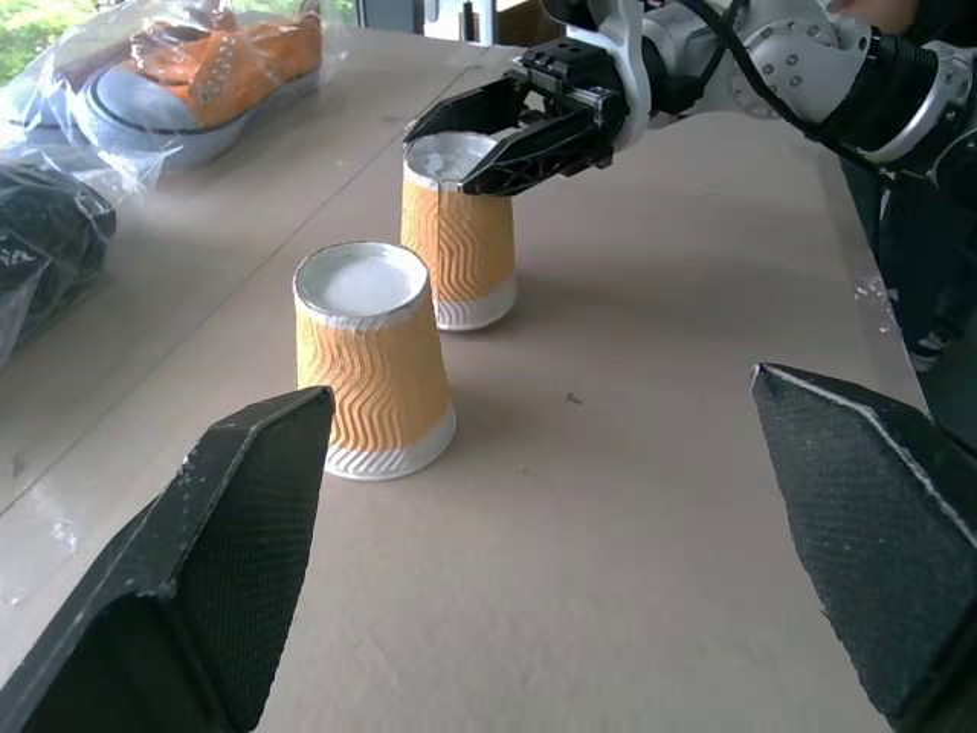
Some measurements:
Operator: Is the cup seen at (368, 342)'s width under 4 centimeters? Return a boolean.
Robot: False
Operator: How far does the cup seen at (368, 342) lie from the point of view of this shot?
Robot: About 22.4 centimeters
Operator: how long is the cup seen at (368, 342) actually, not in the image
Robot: About 10.3 centimeters
